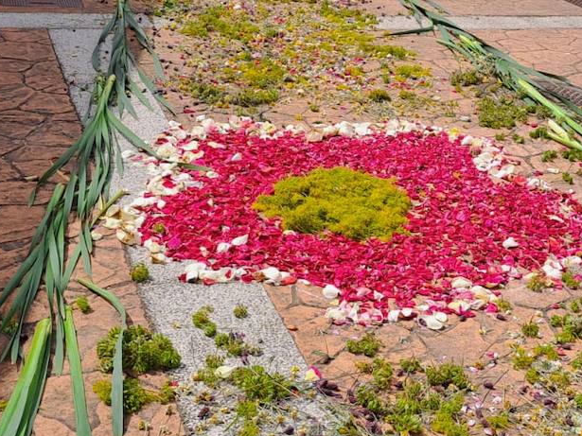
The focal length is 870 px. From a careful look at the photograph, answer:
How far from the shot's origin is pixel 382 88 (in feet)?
21.1

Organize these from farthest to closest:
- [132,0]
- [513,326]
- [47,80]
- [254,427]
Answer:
[132,0] > [47,80] > [513,326] > [254,427]

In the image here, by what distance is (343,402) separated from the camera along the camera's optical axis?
10.2 feet

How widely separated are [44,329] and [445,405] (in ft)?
5.05

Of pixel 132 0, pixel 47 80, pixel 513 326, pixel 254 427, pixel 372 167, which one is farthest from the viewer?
pixel 132 0

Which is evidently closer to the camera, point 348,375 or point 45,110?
point 348,375

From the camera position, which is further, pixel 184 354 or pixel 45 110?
pixel 45 110

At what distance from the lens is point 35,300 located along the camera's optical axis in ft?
12.3

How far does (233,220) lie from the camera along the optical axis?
4.42 meters

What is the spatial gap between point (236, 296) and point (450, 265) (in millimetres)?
1021

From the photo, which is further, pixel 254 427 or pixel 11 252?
pixel 11 252

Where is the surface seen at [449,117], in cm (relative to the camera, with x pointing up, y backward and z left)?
(70, -595, -110)

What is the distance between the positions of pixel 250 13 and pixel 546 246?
4.91 m

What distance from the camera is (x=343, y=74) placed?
6707mm

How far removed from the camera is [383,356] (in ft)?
11.2

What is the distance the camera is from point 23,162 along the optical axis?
5035mm

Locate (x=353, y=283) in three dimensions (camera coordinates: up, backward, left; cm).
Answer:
(-30, -392, -28)

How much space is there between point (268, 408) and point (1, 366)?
40.0 inches

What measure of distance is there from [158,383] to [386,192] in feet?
6.19

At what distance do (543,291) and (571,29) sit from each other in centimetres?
514

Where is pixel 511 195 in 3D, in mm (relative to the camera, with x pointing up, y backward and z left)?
(127, -4734, -1225)

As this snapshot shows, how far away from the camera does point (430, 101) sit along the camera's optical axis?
6202mm

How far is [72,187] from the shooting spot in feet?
14.8
